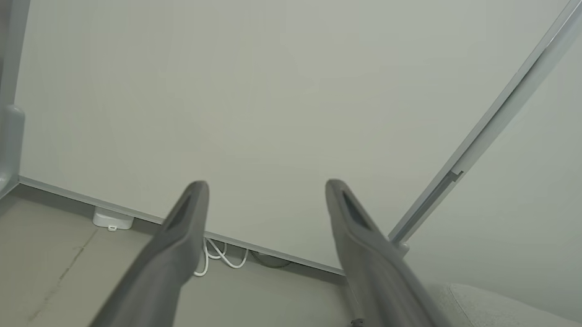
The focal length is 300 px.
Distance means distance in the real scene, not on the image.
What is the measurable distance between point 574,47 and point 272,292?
3.091 feet

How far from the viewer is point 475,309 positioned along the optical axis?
556 millimetres

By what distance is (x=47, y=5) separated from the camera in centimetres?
51.2

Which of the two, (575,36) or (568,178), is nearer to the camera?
(575,36)

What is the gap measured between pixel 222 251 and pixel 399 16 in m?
0.731

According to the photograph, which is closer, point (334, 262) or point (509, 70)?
point (509, 70)

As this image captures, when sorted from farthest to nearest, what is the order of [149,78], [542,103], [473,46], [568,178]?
1. [568,178]
2. [542,103]
3. [473,46]
4. [149,78]

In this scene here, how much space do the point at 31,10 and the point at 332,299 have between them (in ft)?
3.260

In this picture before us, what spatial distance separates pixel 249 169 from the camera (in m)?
0.720

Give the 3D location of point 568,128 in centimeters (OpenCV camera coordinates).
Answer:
(72.2, -9.1, 78.4)

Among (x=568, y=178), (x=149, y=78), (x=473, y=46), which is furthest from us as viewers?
(x=568, y=178)

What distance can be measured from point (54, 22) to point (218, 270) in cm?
65.5

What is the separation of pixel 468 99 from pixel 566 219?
1.965 ft

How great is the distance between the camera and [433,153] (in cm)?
77.3

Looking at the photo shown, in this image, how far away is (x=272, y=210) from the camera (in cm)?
78.4

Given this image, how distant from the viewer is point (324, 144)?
2.355 feet

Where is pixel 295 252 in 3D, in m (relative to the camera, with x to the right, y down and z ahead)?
(0.014, 0.257, 0.867)

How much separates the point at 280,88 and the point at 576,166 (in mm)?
866

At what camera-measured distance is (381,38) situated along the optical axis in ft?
2.050

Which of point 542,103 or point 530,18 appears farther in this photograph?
point 542,103

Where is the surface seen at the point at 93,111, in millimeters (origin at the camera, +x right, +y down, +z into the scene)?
(-410, -109, 607)

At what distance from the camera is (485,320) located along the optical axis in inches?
21.00

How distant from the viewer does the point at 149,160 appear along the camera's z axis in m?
0.674
